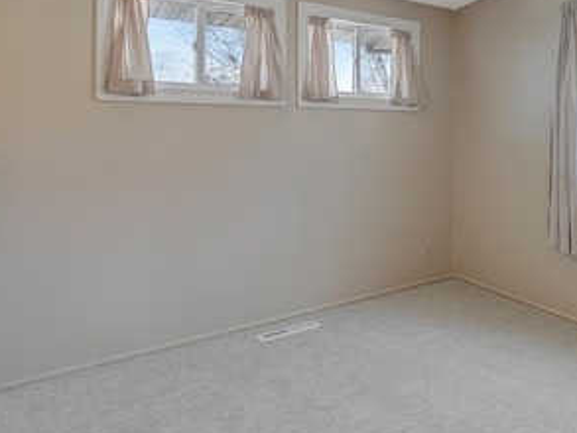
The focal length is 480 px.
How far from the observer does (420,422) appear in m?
2.35

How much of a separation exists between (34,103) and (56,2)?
574mm

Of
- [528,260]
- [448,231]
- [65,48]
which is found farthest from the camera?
[448,231]

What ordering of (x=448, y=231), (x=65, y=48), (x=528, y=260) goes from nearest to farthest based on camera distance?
(x=65, y=48), (x=528, y=260), (x=448, y=231)

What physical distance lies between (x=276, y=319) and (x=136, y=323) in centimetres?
92

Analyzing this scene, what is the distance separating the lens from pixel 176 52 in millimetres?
3164

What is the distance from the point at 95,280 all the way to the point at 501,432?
2350 mm

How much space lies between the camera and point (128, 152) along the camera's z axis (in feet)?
10.2

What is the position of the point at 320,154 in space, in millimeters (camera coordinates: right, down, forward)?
(270, -492, 3642)

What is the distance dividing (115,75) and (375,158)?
6.48ft

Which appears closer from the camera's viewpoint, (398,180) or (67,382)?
(67,382)

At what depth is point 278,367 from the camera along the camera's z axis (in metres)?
3.00

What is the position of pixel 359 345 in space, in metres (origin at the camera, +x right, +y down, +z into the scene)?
(0.49, 0.80, 3.18)

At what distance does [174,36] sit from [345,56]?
1319 millimetres

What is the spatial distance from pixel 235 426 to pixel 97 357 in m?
1.13

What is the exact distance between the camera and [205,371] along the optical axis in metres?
3.03

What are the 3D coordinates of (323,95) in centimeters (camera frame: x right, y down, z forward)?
(29, -93, 352)

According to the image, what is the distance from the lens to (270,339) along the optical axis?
337 centimetres

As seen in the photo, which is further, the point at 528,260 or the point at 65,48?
the point at 528,260

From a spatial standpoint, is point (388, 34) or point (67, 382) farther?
point (388, 34)

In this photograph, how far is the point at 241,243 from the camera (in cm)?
349

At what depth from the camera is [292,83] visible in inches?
136

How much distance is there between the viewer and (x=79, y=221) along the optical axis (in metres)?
3.06
